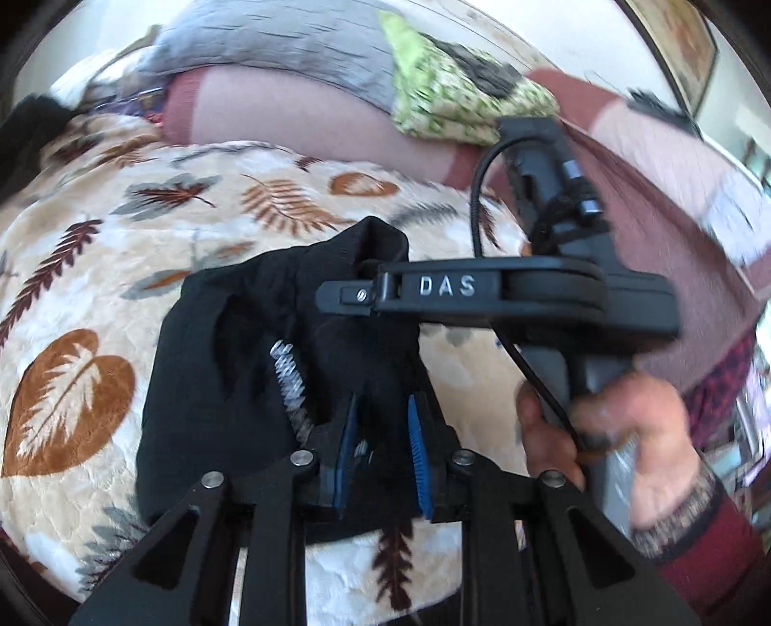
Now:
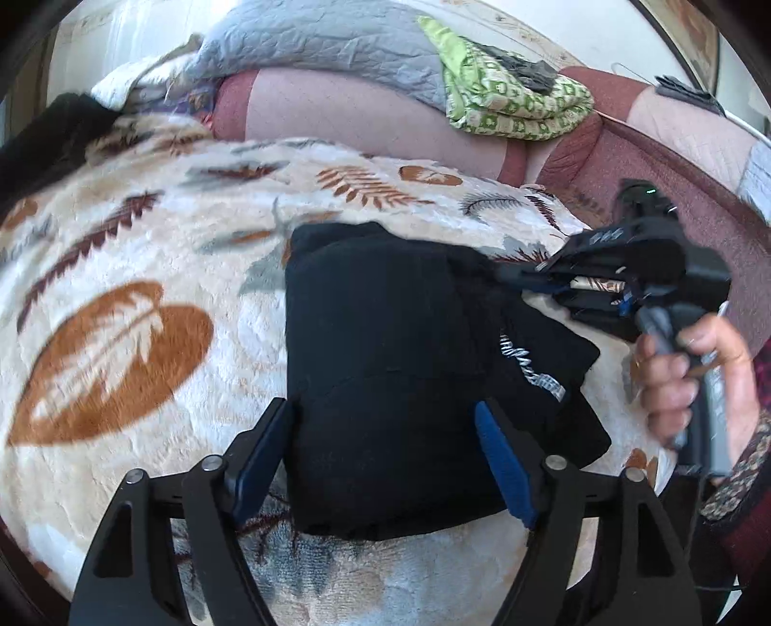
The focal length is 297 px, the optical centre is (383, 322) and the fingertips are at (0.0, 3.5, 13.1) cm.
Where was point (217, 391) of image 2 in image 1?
[139, 435]
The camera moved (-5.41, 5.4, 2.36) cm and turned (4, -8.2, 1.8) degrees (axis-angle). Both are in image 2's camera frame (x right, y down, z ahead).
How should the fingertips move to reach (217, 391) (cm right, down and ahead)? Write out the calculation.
Match in image 1: (139, 435)
Lens distortion: too large to triangulate
Depth ≈ 12.3 cm
Right of the camera ≈ -7.9 cm
Down from the camera ≈ 3.3 cm
From the fingertips = (right, down, depth) − fingertips = (-7.9, 3.3, 12.3) − (0.0, 3.5, 13.1) = (-7.9, -0.2, -0.8) cm
Would closing now pinch that exact spot? no
